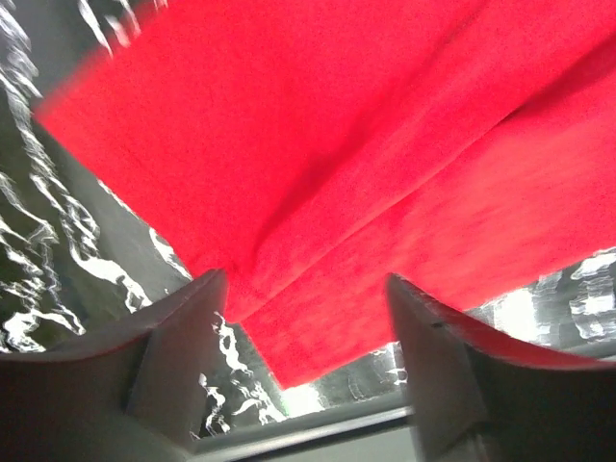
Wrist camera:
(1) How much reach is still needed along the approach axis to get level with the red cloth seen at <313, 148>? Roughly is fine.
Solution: Close to 10 cm.
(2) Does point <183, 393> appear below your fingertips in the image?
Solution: Yes.
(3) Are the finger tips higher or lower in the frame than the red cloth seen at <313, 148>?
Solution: In the frame, the finger tips appear lower than the red cloth seen at <313, 148>.
